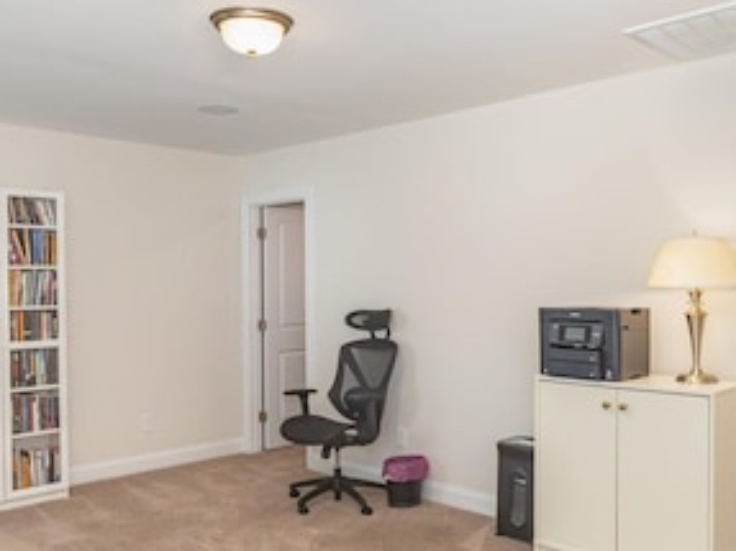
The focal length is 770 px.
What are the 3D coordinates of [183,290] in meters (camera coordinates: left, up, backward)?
(1.39, -0.12, -5.78)

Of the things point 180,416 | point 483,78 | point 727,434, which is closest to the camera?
point 727,434

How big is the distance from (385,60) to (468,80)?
1.85 ft

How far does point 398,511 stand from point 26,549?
2030 millimetres

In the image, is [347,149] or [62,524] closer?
[62,524]

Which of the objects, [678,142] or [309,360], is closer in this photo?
[678,142]

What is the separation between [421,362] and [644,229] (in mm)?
1662

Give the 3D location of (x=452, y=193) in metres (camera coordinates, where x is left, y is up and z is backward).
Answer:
(-0.51, 0.49, -4.69)

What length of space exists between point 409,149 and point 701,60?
6.08ft

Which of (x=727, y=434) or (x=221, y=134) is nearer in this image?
(x=727, y=434)

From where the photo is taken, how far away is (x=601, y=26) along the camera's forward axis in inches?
124

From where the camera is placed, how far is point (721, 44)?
334cm

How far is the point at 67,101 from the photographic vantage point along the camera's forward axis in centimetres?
431

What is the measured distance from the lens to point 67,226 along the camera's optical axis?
5173 millimetres

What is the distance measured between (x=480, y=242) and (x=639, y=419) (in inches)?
61.9

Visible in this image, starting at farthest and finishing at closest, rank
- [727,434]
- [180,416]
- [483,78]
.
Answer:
[180,416] > [483,78] > [727,434]

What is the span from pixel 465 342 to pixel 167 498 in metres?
2.10

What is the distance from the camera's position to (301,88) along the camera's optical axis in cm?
405

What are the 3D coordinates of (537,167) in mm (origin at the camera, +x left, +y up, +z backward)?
(-932, 589, -4265)

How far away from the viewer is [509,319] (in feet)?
14.5

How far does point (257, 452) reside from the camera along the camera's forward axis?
603 centimetres

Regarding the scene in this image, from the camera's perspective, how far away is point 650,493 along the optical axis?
3248 mm

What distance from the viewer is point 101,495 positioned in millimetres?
4835
